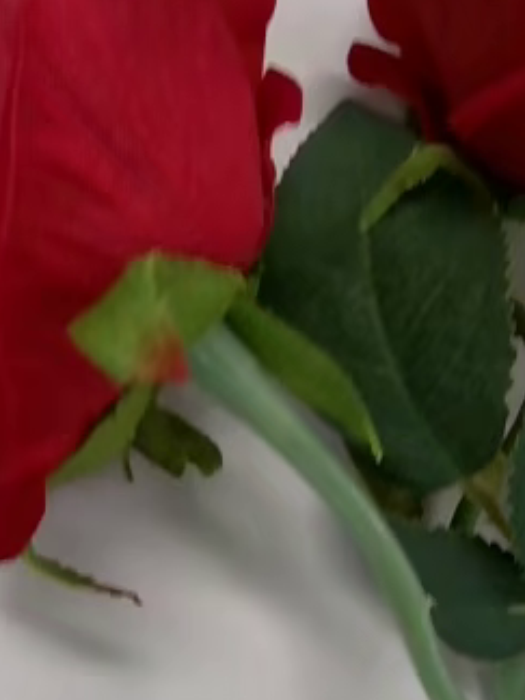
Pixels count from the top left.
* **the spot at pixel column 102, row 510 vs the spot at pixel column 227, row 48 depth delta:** 0.046 meters
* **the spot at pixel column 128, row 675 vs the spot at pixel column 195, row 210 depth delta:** 0.044 meters
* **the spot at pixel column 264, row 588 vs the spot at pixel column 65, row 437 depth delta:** 0.056 meters
